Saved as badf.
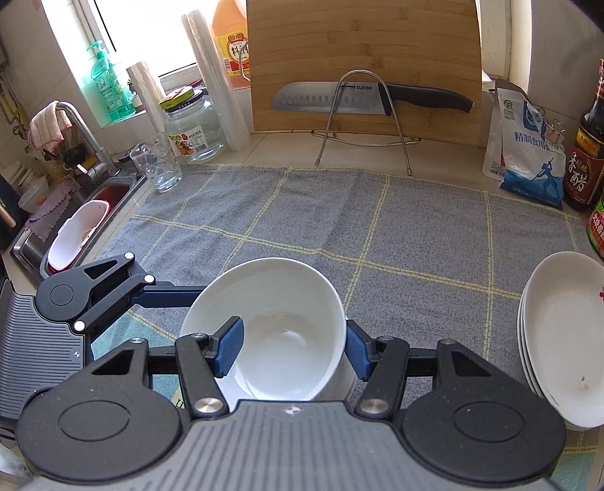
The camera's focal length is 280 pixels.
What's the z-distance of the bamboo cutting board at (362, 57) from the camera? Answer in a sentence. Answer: It's about 0.305 meters away.
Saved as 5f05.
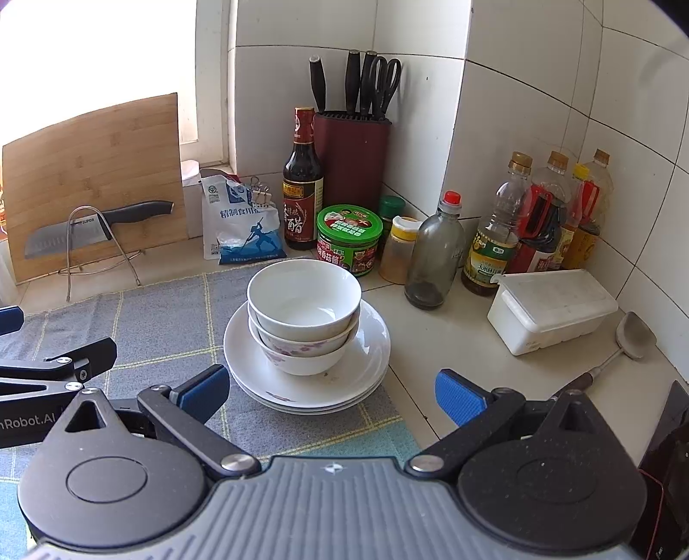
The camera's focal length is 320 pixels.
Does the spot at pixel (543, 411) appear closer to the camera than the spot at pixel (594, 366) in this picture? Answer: yes
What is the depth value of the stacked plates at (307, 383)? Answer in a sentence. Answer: The camera is 0.335 meters from the stacked plates at (307, 383).
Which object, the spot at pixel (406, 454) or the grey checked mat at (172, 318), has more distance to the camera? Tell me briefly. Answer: The grey checked mat at (172, 318), I'd say.
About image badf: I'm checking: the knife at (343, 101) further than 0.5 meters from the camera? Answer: no
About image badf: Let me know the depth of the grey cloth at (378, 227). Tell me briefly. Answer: Maybe 0.320 meters.
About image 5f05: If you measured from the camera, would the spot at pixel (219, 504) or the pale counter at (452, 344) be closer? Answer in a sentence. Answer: It's the spot at pixel (219, 504).
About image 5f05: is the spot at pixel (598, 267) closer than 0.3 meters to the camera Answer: no
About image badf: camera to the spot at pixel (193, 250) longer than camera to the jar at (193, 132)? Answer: no
